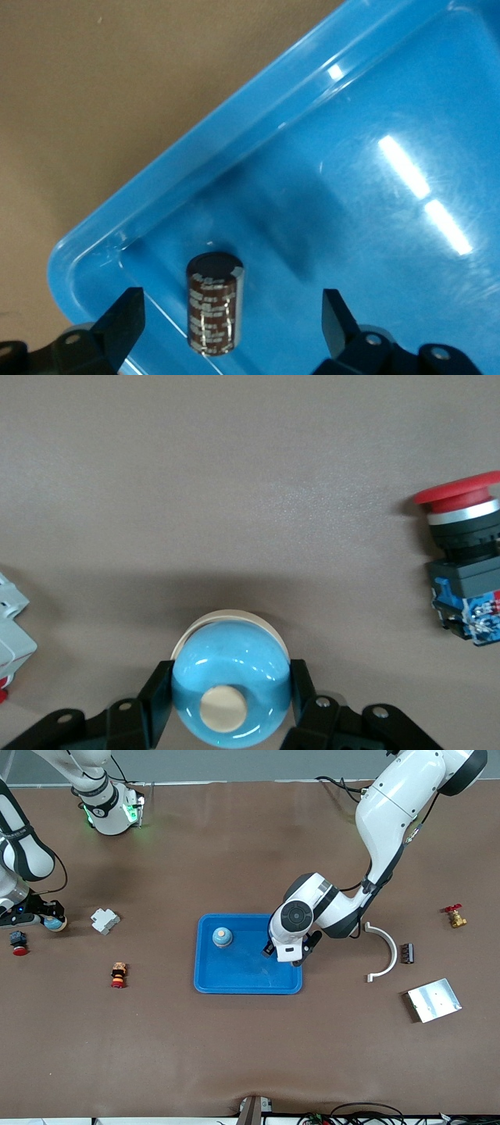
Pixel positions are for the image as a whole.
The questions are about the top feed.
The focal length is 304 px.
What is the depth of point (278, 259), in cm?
16.5
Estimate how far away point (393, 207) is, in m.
0.148
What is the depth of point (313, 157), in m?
0.145
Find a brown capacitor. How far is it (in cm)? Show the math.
Pixel: (213, 302)
Opposite edges: (215, 251), (215, 356)
Size in the image = 356 - 251 = 105 px
True size ≈ 5.3 cm
Distance = focal length · true size / size in the image = 304 · 5.3 / 105 = 15.3 cm
